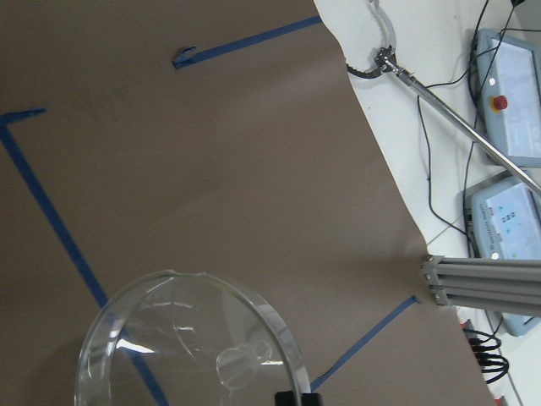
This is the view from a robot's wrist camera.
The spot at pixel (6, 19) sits 35.6 cm from the camera.
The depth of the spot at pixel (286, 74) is 48.9 cm.
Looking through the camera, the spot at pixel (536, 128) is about 86.5 cm away.
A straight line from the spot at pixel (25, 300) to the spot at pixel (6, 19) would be 25.6 cm long.
